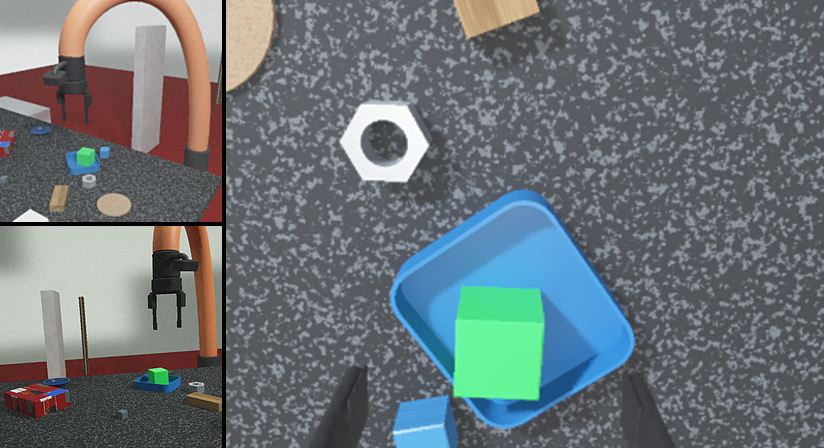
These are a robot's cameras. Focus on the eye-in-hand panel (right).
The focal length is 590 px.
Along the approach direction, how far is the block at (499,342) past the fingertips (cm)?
About 13.0 centimetres.
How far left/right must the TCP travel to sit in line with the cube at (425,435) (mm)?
42 millimetres left.
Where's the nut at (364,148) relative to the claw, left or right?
Left.
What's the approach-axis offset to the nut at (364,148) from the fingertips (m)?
About 0.160 metres.
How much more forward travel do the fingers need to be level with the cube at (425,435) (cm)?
About 15.0 centimetres.
